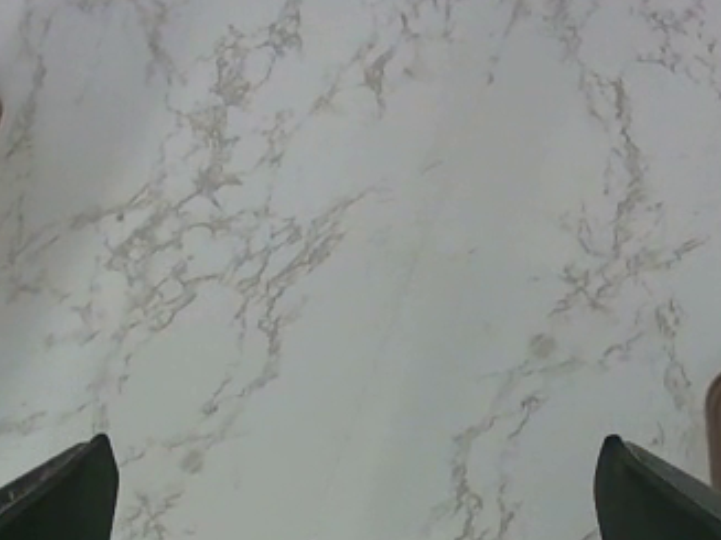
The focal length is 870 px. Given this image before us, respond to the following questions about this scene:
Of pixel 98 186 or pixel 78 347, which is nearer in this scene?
pixel 78 347

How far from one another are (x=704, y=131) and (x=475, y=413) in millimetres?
193

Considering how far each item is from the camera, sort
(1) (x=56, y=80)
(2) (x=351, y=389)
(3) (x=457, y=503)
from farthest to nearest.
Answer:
(1) (x=56, y=80) → (2) (x=351, y=389) → (3) (x=457, y=503)

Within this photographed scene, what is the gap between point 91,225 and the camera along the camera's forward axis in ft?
1.827

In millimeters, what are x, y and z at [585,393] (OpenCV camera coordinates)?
(109, 60, 412)

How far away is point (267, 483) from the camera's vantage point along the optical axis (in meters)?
0.438

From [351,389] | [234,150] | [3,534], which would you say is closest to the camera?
[3,534]

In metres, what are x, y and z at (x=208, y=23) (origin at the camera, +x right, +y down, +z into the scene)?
(-0.105, -0.169, 0.610)

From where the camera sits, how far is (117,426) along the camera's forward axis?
0.481m

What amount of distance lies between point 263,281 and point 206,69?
17.5 centimetres

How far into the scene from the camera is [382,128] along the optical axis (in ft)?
1.715

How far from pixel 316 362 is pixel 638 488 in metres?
0.344

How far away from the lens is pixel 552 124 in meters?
0.489

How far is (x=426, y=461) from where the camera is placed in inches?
16.49

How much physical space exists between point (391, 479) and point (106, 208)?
268mm

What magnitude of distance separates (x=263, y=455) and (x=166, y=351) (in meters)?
0.092

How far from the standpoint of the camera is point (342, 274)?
0.484 metres

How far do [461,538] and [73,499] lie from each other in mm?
300

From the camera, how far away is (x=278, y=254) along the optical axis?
19.79 inches

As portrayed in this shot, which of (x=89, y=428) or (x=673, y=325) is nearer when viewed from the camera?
(x=673, y=325)

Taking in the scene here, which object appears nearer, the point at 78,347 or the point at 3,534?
the point at 3,534

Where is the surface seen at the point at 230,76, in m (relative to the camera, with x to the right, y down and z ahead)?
(-0.086, -0.127, 0.580)

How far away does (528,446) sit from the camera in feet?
1.338
